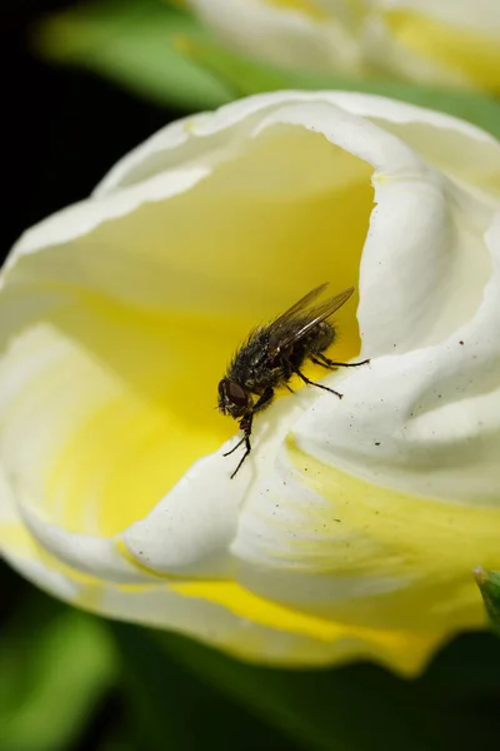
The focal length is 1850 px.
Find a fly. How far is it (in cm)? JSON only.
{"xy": [279, 361], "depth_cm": 9.9}
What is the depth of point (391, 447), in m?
0.09
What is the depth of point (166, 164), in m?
0.10
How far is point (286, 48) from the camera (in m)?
0.12
